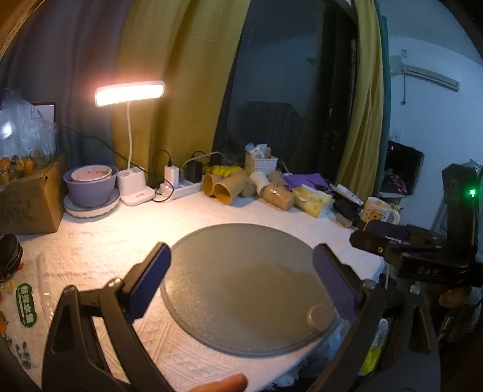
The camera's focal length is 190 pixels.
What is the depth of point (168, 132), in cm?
50.5
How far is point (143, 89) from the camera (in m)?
0.29
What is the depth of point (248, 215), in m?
0.50
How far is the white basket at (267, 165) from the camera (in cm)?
70.1
